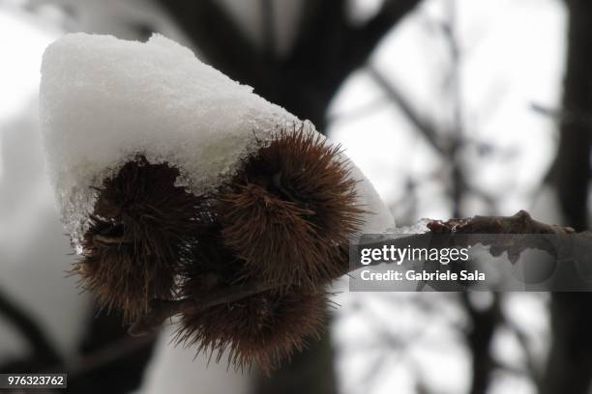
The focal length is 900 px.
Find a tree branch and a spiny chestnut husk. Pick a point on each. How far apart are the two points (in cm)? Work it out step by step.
Tree branch: at (255, 288), depth ≈ 36.3 cm
Spiny chestnut husk: at (138, 238), depth ≈ 35.6 cm
Difference across the image ≈ 5.0 cm
Depth difference = 36.3 - 35.6 = 0.7 cm
Distance = √(difference across the image² + depth difference²) = √(5.0² + 0.7²) = 5.0 cm
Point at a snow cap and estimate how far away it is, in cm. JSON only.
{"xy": [150, 120], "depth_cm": 35.1}
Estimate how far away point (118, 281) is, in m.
0.36
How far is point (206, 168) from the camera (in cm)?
35.3
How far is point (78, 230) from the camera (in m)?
0.37
